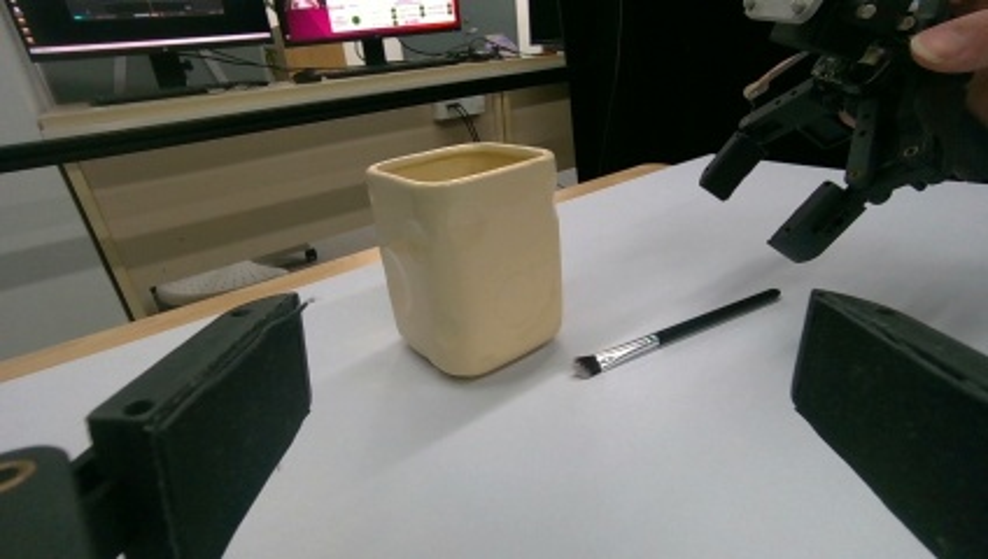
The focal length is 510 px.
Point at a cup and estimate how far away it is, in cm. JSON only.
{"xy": [471, 255], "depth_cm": 23.9}
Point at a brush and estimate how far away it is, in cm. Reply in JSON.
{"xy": [676, 334], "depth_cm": 28.8}
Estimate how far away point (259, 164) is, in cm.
132.7
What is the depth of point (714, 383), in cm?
25.2
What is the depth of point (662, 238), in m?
0.431
